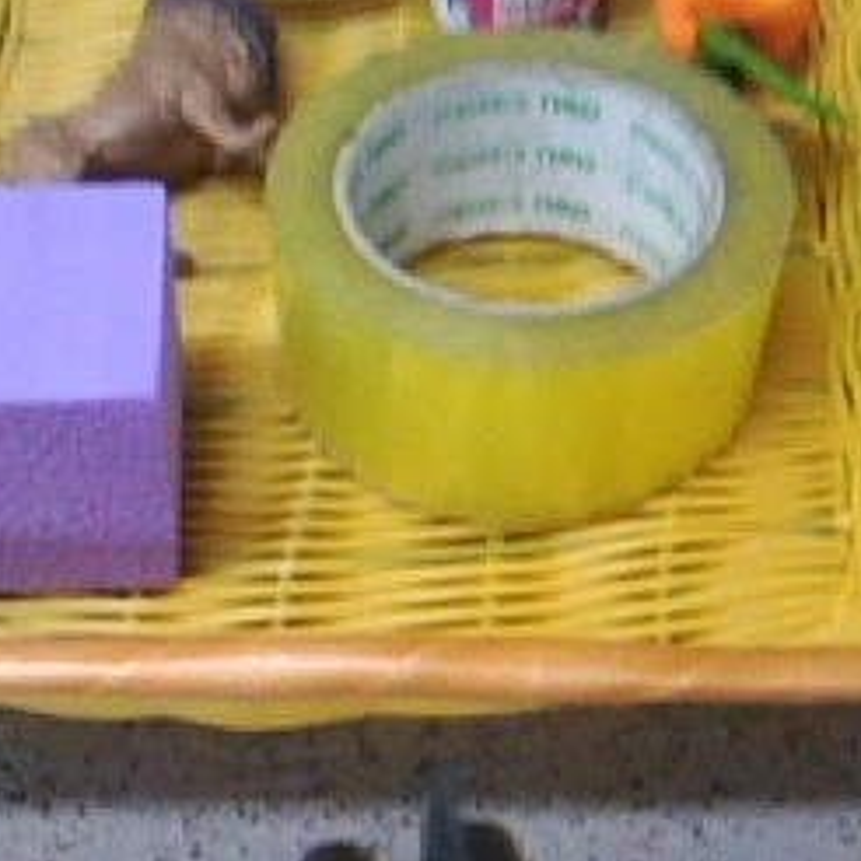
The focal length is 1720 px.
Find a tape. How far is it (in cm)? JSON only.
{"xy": [505, 414], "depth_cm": 33.6}
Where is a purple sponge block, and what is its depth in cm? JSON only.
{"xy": [8, 355], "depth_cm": 31.4}
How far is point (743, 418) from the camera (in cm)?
38.3
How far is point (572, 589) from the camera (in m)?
0.36
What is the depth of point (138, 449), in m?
0.32
